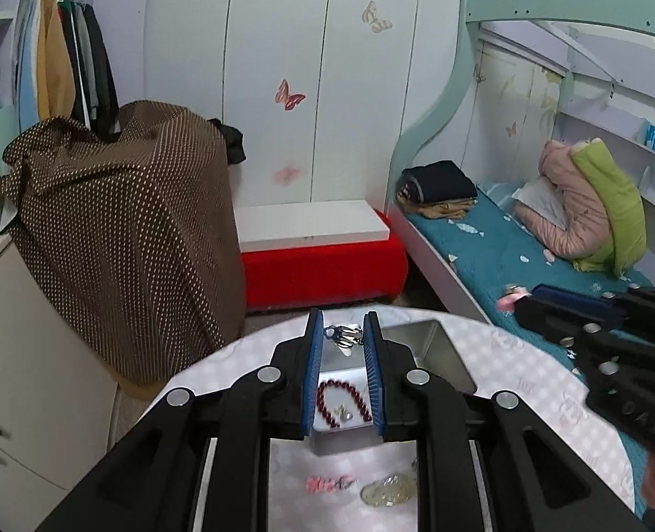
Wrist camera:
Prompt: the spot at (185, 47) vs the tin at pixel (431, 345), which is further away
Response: the spot at (185, 47)

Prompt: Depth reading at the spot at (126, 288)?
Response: ~546 millimeters

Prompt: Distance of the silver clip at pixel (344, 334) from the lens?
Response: ~125 millimeters

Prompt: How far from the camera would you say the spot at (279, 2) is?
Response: ~791 millimeters

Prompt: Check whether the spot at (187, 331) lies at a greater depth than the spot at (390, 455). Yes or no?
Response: yes

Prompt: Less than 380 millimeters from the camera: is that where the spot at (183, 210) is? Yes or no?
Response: no

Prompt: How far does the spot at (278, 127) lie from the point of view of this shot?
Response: ~1122 millimeters

